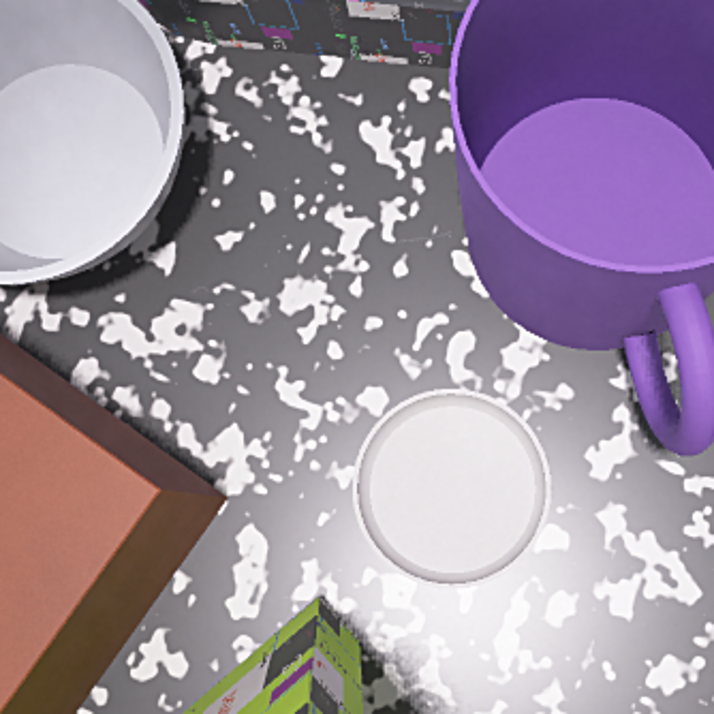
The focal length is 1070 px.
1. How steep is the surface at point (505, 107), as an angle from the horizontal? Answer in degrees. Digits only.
89
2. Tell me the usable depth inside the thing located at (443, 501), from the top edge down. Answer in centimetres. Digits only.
1.0
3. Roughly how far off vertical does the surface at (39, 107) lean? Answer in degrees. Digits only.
90
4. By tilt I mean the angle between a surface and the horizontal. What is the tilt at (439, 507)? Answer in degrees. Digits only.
0
